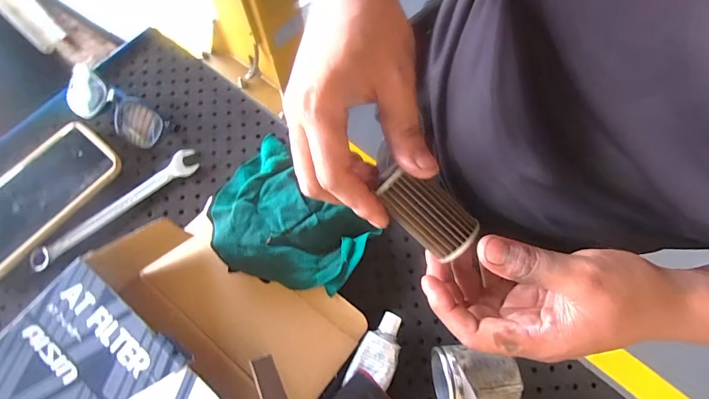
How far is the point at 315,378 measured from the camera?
0.31 meters

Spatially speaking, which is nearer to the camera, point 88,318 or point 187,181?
point 88,318

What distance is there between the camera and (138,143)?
15.32 inches

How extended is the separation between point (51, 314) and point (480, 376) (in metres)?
0.31

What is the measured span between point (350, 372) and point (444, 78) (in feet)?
0.96

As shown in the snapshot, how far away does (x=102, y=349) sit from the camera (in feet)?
0.83

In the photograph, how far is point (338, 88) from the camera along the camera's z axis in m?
0.21

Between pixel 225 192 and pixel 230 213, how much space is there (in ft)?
0.09

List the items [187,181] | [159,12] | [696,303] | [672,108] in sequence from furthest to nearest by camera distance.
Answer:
1. [159,12]
2. [187,181]
3. [696,303]
4. [672,108]

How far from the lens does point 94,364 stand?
0.25 m

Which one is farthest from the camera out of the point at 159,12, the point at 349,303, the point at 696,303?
the point at 159,12

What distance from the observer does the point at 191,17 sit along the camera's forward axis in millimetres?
1445

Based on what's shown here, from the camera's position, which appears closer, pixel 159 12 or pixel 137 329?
pixel 137 329

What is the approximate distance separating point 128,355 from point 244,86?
55.94 inches

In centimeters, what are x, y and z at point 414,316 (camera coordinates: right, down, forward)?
(5.4, 10.6, 34.3)

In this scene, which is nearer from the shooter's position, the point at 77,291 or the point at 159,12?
the point at 77,291

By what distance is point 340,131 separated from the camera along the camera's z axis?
0.21 m

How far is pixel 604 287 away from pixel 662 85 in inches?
4.35

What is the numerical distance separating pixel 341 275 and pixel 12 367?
0.768ft

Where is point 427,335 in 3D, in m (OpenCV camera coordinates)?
(0.065, 0.122, 0.338)

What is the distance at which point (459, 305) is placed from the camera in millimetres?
244

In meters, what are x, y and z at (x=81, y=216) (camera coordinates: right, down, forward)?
(-0.262, 0.016, 0.364)

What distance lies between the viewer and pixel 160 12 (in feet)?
4.57
